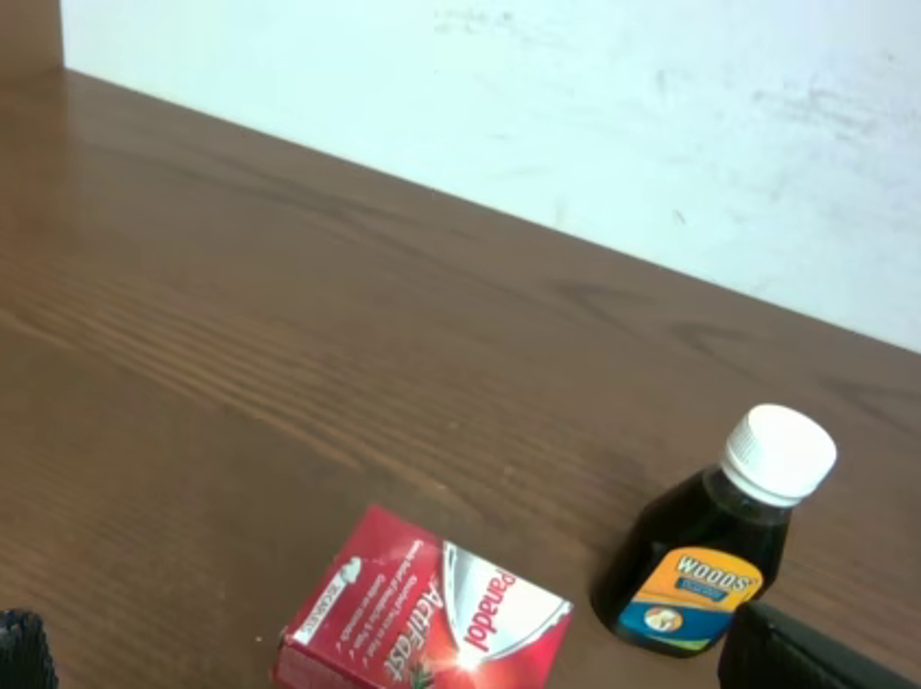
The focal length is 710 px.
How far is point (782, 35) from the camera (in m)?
0.476
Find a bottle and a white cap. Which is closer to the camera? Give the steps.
Bottle: pixel (697, 563), depth ≈ 25.9 cm
White cap: pixel (780, 454), depth ≈ 23.1 cm
Depths: 23.1 < 25.9
Answer: white cap
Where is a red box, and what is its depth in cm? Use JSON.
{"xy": [420, 639], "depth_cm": 24.1}
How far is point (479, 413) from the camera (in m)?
0.394
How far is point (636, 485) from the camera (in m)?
0.372
